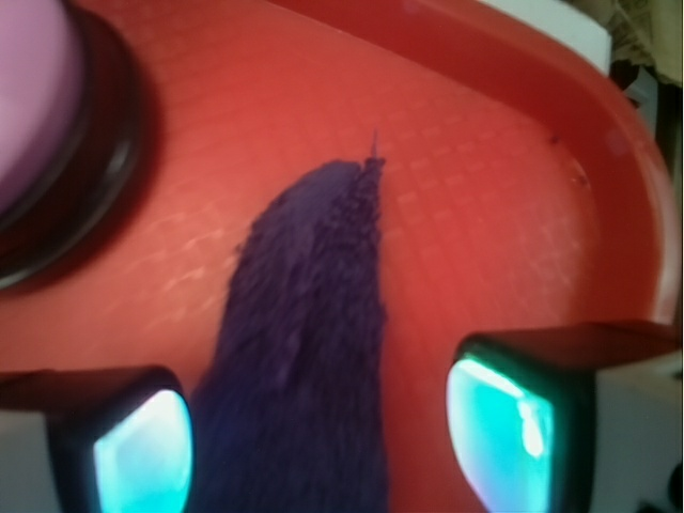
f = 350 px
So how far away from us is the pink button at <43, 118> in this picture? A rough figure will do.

Approximately 7 cm.

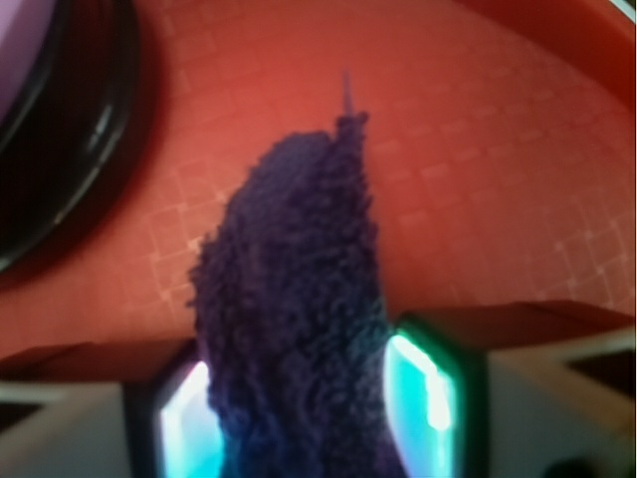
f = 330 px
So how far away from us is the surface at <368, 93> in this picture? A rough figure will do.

Approximately 7 cm.

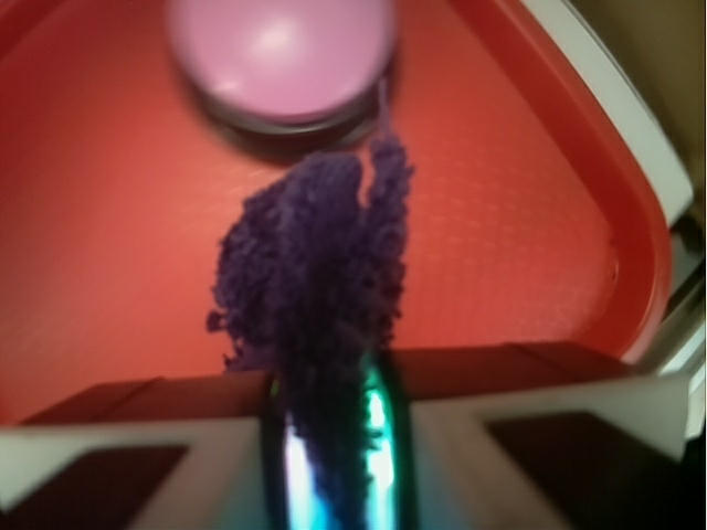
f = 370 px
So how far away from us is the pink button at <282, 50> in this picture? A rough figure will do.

Approximately 11 cm.

